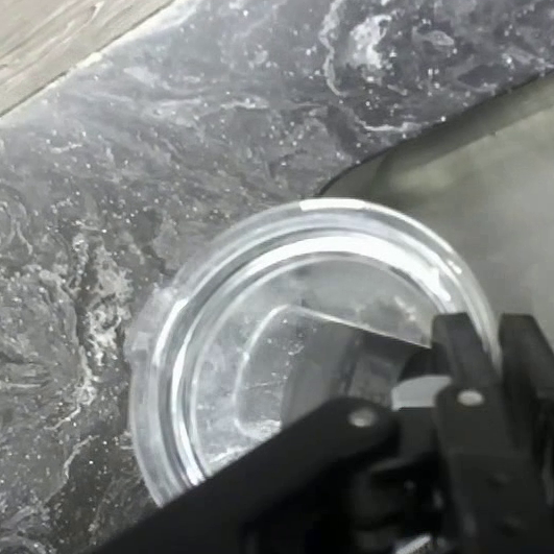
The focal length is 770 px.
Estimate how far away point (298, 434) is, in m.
0.12
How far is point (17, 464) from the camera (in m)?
0.39
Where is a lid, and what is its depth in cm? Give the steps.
Pixel: (315, 289)
Edges: (241, 222), (314, 388)
Size in the image = √((314 − 241)² + (388 − 222)²) = 181 px
Real size ≈ 4.6 cm
Distance = focal length × real size ÷ size in the image = 770 × 4.6 ÷ 181 = 19.6 cm
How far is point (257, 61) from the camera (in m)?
0.28
